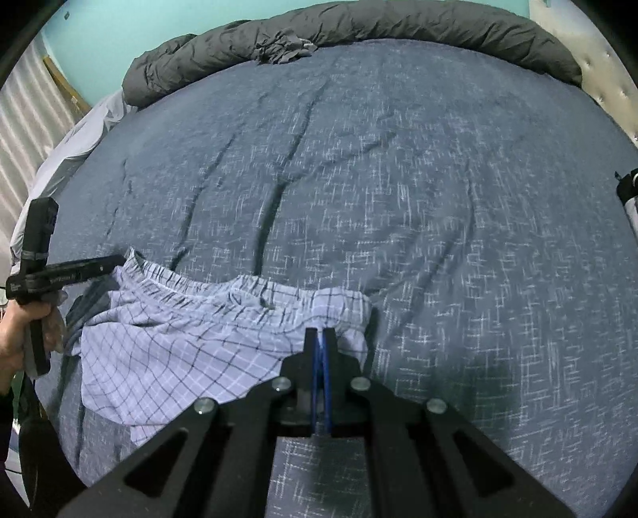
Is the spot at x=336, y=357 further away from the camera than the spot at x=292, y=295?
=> No
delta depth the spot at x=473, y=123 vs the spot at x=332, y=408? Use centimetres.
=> 15.2 cm
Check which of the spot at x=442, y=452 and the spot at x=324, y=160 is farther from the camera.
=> The spot at x=324, y=160
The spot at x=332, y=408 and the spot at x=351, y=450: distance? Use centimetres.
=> 7.2 cm
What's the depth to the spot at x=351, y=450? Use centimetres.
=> 11.3 cm
